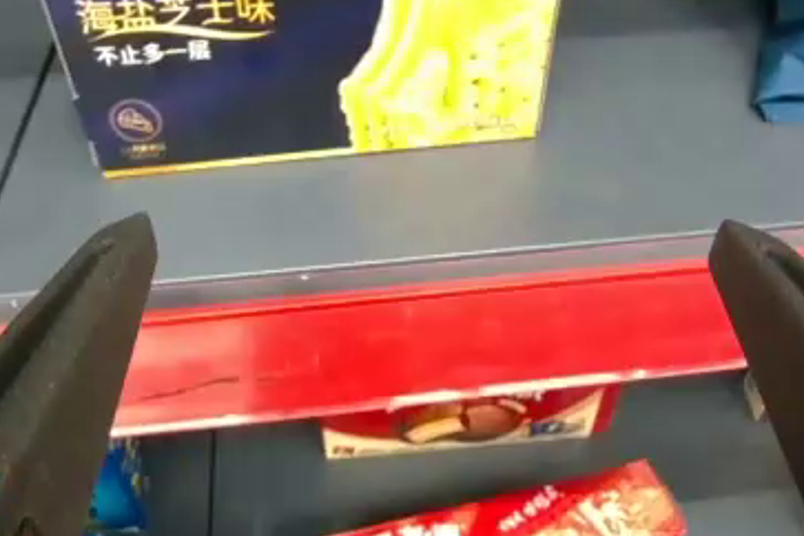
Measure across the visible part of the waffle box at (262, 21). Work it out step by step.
Real size: about 20.3 cm
Endpoints: (49, 21), (554, 21)
Apparent size = 554 - 49 = 505 px
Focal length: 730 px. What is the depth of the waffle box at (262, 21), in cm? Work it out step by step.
Depth = focal length * real size / apparent size = 730 * 20.3 / 505 = 29.3 cm
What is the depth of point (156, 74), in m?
0.298
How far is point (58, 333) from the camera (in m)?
0.093
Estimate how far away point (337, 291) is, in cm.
28.2
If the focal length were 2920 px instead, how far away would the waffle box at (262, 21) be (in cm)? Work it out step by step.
Depth = focal length * real size / apparent size = 2920 * 20.3 / 505 = 117.4 cm
